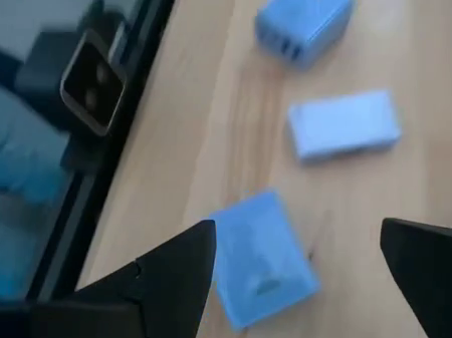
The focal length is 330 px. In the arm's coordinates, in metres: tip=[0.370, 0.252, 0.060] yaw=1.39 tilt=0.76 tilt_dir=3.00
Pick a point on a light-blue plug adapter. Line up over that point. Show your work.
Light-blue plug adapter: pixel (258, 260)
Where the gripper would land: (297, 258)
Error right in the picture ~ -0.018 m
Error up in the picture ~ -0.001 m
Picture right, in the arm's axes = (cos(yaw), sin(yaw)) = (cos(1.39), sin(1.39)) = (0.180, 0.984)
Picture up, in the arm's axes = (-sin(yaw), cos(yaw)) = (-0.984, 0.180)
Move = error right * picture right + error up * picture up = -0.018 * (0.180, 0.984) + (-0.001) * (-0.984, 0.180) = (-0.002, -0.018) m
Goal = tip + move = (0.370, 0.252) + (-0.002, -0.018) = (0.368, 0.234) m
Distance to move = sqrt((-0.002)**2 + (-0.018)**2) = 0.018 m
Lined up to begin with (within 0.02 m)? 0.018 < 0.02, so yes
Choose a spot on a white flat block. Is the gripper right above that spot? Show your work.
White flat block: pixel (344, 124)
Where the gripper would land: (297, 258)
Error right in the picture ~ 0.030 m
Error up in the picture ~ 0.081 m
Picture right, in the arm's axes = (cos(yaw), sin(yaw)) = (cos(1.39), sin(1.39)) = (0.180, 0.984)
Picture up, in the arm's axes = (-sin(yaw), cos(yaw)) = (-0.984, 0.180)
Move = error right * picture right + error up * picture up = 0.030 * (0.180, 0.984) + 0.081 * (-0.984, 0.180) = (-0.074, 0.044) m
Goal = tip + move = (0.370, 0.252) + (-0.074, 0.044) = (0.296, 0.296) m
Distance to move = sqrt((-0.074)**2 + 0.044**2) = 0.086 m
Lined up (within 0.02 m)? 0.086 >= 0.02, so no
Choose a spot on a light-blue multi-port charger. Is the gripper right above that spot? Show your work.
Light-blue multi-port charger: pixel (302, 25)
Where the gripper would land: (297, 258)
Error right in the picture ~ 0.007 m
Error up in the picture ~ 0.148 m
Picture right, in the arm's axes = (cos(yaw), sin(yaw)) = (cos(1.39), sin(1.39)) = (0.180, 0.984)
Picture up, in the arm's axes = (-sin(yaw), cos(yaw)) = (-0.984, 0.180)
Move = error right * picture right + error up * picture up = 0.007 * (0.180, 0.984) + 0.148 * (-0.984, 0.180) = (-0.144, 0.034) m
Goal = tip + move = (0.370, 0.252) + (-0.144, 0.034) = (0.226, 0.286) m
Distance to move = sqrt((-0.144)**2 + 0.034**2) = 0.148 m
Lined up (within 0.02 m)? 0.148 >= 0.02, so no
